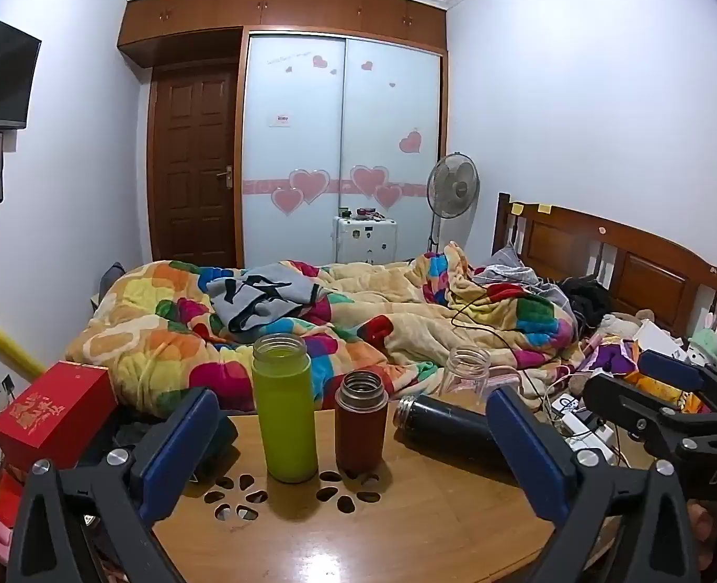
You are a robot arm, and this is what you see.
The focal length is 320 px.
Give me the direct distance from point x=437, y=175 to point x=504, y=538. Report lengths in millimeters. Around 1865 mm.
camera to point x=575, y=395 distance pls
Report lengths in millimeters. Around 761 mm.
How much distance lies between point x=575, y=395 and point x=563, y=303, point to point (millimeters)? Around 290 mm.
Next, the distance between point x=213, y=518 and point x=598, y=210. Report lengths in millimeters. Around 1602 mm.
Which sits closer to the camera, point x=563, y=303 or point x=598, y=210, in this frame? Point x=563, y=303.
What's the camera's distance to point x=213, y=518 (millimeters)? Around 268 mm.
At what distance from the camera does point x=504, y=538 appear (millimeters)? Around 253 mm.
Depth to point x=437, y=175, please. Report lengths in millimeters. Around 1813 mm.
